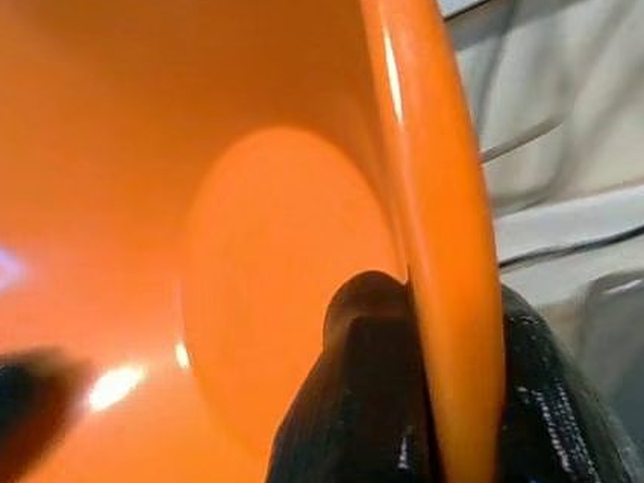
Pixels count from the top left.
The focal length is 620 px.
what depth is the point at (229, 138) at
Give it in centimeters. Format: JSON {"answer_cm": 16.4}
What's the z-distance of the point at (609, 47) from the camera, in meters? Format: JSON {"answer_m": 0.380}
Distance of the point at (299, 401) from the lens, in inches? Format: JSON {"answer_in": 2.5}
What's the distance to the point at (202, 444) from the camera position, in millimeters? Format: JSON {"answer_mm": 182}
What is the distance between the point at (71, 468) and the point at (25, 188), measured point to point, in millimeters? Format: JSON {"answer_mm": 88}
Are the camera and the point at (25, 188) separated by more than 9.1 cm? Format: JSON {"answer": true}
